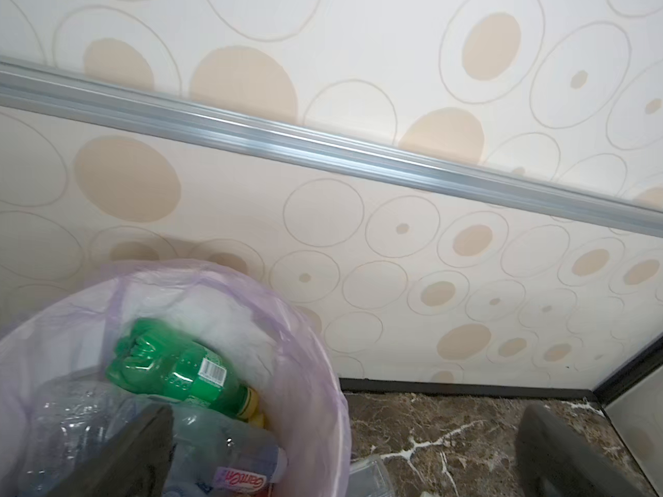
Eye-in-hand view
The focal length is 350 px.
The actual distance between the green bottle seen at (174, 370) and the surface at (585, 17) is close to 0.51 m.
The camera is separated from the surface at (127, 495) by 0.08 m.
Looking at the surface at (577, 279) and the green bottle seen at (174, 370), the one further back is the surface at (577, 279).
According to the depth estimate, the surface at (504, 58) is 0.33 m from the camera.
